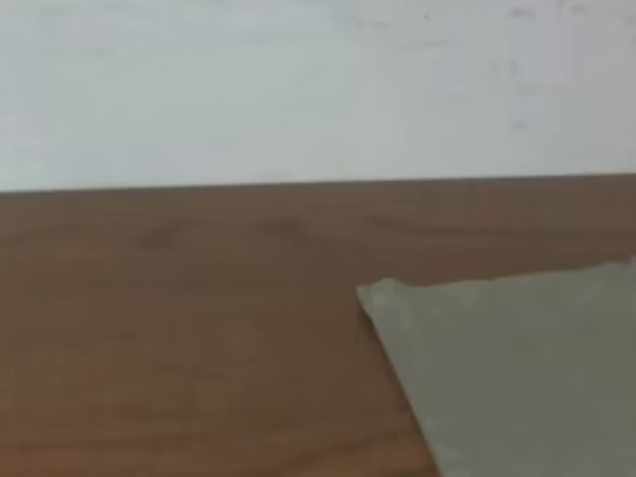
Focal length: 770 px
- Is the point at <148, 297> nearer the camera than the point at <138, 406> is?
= No.
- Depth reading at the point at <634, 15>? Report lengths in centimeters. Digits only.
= 62.5
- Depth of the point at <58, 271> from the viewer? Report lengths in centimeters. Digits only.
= 48.2
